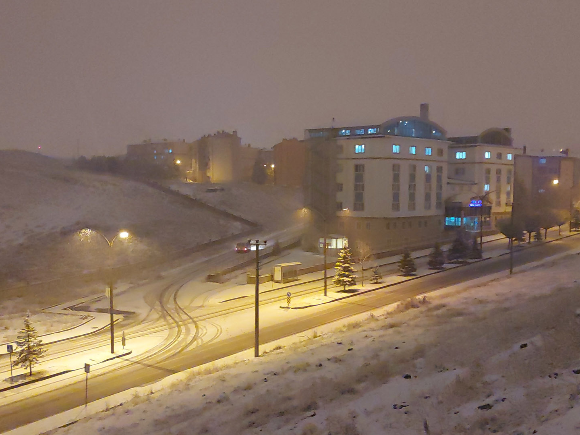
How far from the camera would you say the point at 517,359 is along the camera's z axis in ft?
41.7

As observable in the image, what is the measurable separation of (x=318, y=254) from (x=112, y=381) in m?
37.5

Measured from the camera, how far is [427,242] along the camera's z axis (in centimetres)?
6324

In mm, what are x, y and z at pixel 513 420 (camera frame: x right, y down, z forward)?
(4108, 3728, 8621)

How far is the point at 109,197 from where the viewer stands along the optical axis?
73862 mm

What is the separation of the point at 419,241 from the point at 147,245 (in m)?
34.5

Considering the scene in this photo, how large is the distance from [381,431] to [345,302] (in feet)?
86.6

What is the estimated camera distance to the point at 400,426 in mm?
9856

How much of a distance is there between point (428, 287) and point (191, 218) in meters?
39.9

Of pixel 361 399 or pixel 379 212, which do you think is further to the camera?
pixel 379 212

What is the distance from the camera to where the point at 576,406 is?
813 centimetres

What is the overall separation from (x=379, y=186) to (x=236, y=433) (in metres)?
49.4

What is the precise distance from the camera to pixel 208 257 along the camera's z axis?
56.7m

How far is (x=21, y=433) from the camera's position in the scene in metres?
16.4

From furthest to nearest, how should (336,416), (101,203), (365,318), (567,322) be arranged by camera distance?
(101,203) → (365,318) → (567,322) → (336,416)

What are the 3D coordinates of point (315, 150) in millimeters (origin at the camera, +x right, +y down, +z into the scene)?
(3459, -9117, 64790)

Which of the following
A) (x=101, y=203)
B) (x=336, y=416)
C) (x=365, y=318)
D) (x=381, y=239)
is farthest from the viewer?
(x=101, y=203)

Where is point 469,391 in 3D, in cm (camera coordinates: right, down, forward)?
(416, 404, 1091)

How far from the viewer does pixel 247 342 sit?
26.8 metres

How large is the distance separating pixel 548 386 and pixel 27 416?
1752cm

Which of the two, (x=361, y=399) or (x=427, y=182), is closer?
(x=361, y=399)

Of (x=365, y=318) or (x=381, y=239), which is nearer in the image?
(x=365, y=318)

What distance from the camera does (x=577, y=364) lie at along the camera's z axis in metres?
10.5
